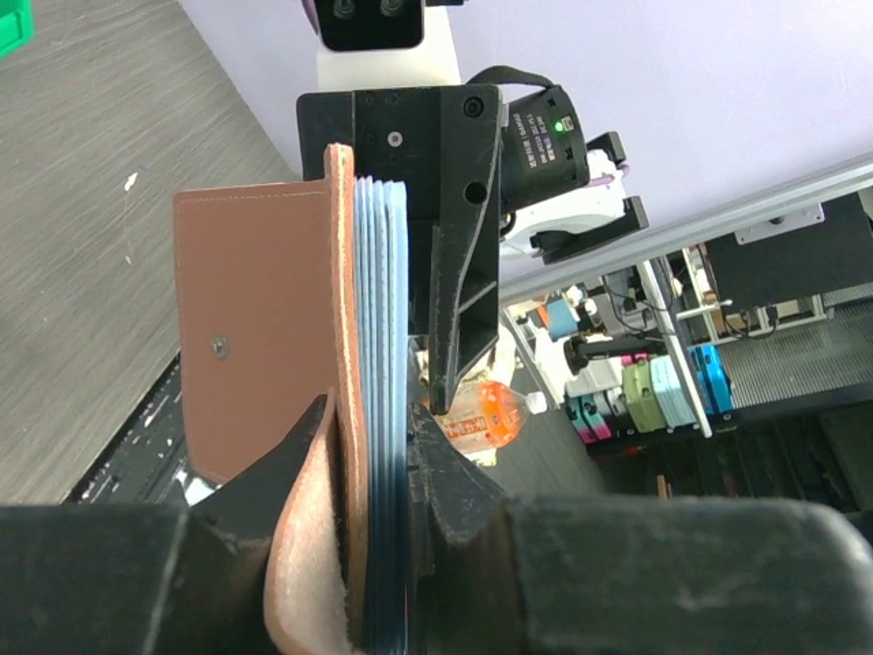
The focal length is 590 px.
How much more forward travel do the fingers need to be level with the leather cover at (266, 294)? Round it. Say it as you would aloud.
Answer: one inch
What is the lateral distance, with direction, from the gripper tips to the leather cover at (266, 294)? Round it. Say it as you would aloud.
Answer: one inch to the left
